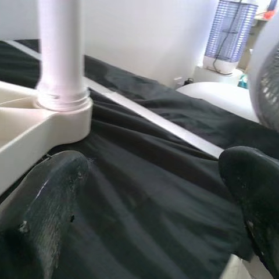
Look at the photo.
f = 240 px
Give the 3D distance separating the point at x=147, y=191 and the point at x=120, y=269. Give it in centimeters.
Around 11.4 cm.
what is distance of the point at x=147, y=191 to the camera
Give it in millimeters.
Close to 310 mm.
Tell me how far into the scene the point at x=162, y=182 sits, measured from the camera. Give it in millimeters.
The point at x=162, y=182 sits about 330 mm away.
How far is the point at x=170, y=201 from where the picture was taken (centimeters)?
Depth: 29.9 cm.
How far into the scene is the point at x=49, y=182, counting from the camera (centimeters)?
It's about 7.0 cm away.
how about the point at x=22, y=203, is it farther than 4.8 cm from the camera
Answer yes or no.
yes
